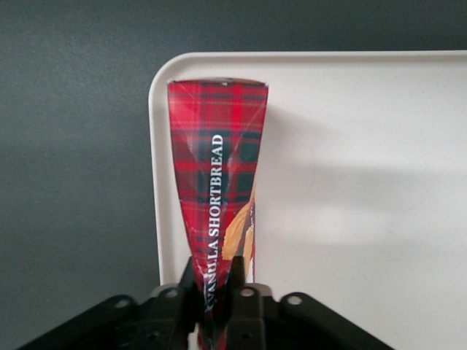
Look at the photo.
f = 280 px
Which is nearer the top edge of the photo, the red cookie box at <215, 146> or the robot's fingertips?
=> The red cookie box at <215, 146>.
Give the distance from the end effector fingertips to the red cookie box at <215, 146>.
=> 3.3 in.
